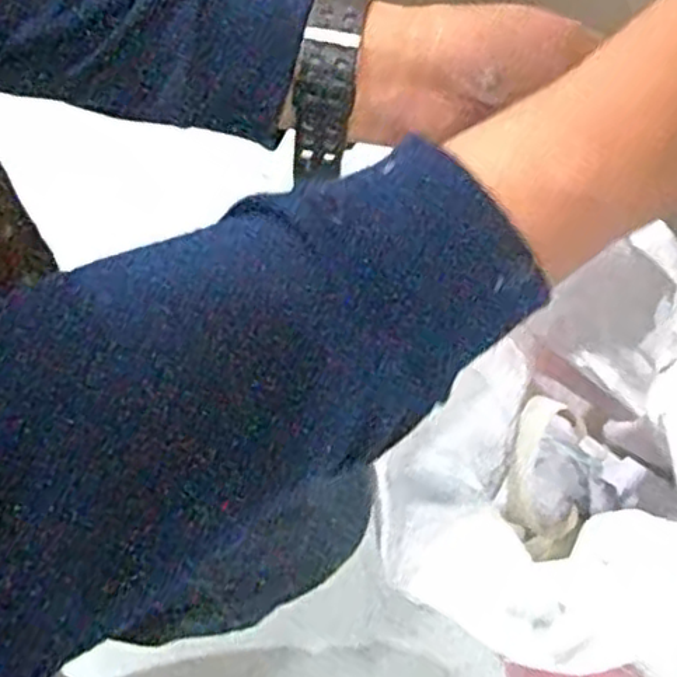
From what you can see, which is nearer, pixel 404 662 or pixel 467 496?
pixel 467 496

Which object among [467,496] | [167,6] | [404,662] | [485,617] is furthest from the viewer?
[404,662]

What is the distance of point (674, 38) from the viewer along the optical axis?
194 mm

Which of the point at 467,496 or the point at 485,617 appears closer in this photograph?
the point at 485,617

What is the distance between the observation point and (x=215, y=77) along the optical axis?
14.06 inches

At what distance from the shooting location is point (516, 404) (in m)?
0.62

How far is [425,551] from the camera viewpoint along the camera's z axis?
51.9cm

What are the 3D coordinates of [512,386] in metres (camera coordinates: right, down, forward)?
(0.127, 0.034, 0.622)

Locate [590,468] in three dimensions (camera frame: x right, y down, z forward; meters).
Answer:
(0.182, 0.092, 0.618)

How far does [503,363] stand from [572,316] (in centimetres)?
6.2

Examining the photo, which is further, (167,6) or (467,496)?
(467,496)

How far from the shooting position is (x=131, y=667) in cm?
65.2

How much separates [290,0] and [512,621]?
0.34m

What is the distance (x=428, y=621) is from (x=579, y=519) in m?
0.14

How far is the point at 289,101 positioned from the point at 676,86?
18.6 centimetres

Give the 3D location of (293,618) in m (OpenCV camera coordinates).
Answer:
(-0.031, 0.202, 0.666)

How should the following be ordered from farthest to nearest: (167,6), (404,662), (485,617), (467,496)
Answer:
(404,662), (467,496), (485,617), (167,6)

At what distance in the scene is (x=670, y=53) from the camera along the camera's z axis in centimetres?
19.6

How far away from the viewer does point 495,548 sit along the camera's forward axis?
1.741 feet

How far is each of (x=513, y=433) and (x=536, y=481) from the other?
3.9 centimetres

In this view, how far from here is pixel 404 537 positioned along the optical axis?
0.52 m

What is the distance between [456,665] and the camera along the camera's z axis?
0.64 m

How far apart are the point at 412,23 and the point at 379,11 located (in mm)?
15
